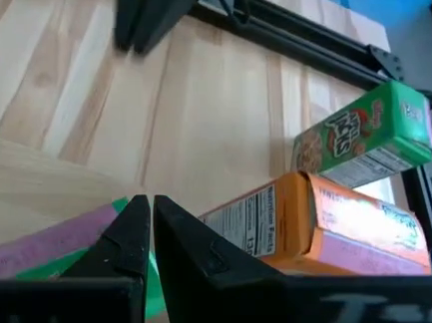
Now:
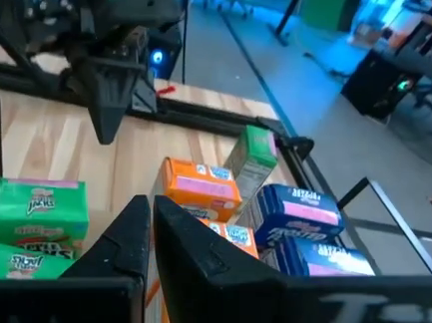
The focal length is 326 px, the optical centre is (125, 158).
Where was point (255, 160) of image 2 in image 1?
[398, 149]
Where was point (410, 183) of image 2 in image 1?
out of view
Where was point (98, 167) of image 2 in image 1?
[135, 94]
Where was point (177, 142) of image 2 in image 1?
[251, 71]
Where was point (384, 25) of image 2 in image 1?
out of view
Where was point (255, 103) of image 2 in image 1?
[367, 21]
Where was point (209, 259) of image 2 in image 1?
on the gripper
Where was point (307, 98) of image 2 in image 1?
[386, 9]
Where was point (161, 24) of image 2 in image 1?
moved
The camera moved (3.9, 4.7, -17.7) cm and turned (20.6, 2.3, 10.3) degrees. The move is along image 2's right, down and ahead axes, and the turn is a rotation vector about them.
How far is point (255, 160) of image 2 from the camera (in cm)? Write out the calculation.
Same point in image 1: (398, 149)
Lens distortion: too large to triangulate
Depth ≈ 44.5 cm
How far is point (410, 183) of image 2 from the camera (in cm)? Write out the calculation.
Same point in image 1: out of view, so can't triangulate
Depth ≈ 238.8 cm
